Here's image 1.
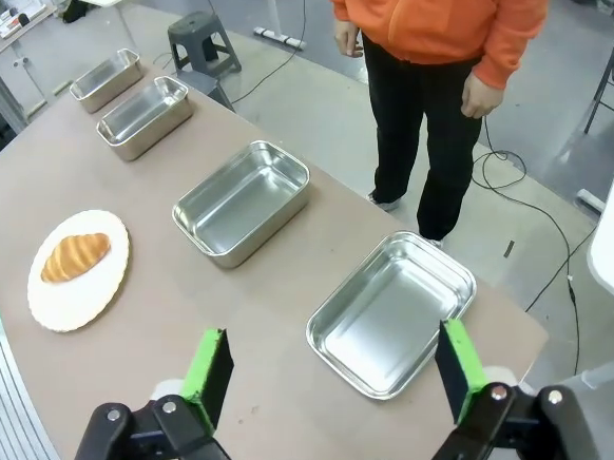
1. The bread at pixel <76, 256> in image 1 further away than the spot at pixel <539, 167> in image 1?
no
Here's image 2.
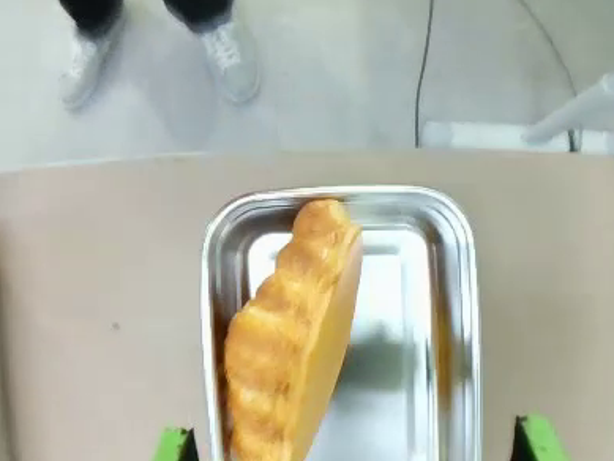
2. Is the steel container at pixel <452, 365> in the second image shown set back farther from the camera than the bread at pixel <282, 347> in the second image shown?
yes
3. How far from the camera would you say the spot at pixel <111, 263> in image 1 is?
21.2 inches
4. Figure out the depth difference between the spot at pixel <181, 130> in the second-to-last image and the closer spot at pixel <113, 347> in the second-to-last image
8.6 inches
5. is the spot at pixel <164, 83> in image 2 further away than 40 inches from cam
yes
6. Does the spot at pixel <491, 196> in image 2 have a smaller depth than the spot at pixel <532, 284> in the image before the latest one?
yes
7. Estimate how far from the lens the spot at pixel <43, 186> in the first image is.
26.9 inches
